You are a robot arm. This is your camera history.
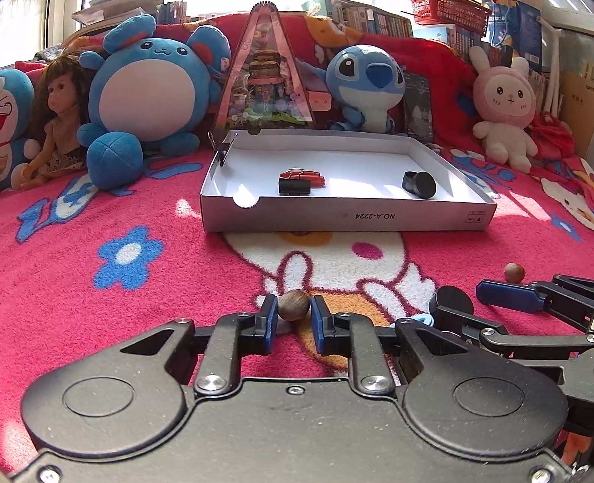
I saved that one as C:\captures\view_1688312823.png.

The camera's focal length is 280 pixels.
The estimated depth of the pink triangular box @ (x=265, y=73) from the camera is 38 centimeters.
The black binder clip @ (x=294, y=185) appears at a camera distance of 28 centimeters.
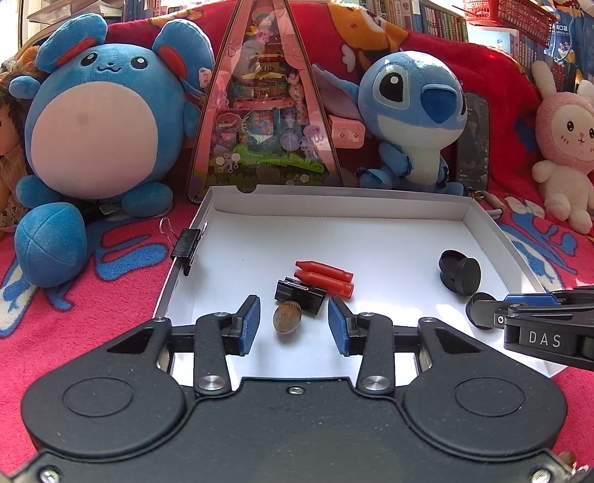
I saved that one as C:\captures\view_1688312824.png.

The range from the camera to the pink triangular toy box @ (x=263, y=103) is 26 centimeters.
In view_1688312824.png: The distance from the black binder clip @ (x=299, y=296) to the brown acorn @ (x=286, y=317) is 2 centimeters.
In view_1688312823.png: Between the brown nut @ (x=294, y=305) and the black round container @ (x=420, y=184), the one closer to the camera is the brown nut.
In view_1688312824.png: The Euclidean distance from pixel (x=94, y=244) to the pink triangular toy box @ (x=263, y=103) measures 23 centimeters.
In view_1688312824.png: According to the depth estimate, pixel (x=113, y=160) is 22 centimeters from the camera.
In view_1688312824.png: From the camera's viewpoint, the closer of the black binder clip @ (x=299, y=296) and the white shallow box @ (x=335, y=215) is the black binder clip.
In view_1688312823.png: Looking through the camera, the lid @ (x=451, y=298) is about 17 centimeters away.
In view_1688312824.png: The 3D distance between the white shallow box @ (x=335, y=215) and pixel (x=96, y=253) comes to 25 centimeters.
